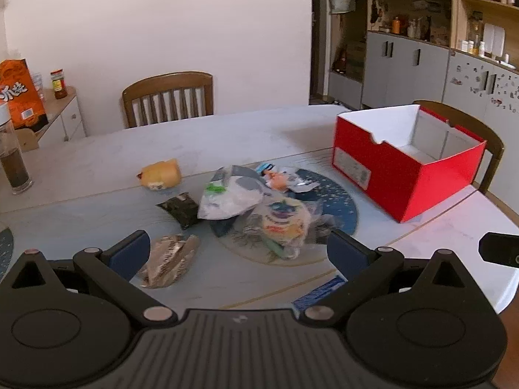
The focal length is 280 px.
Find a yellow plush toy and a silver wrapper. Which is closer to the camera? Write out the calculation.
Yellow plush toy: at (160, 174), depth ≈ 45.2 cm
Silver wrapper: at (169, 259), depth ≈ 29.2 cm
Comparison: 29.2 < 45.2
Answer: silver wrapper
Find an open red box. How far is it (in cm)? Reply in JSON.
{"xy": [407, 160], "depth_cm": 34.0}
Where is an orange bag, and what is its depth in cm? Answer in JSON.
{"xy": [13, 91], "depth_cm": 58.2}
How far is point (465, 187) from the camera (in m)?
0.439
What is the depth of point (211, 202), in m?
0.360
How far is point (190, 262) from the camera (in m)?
0.341
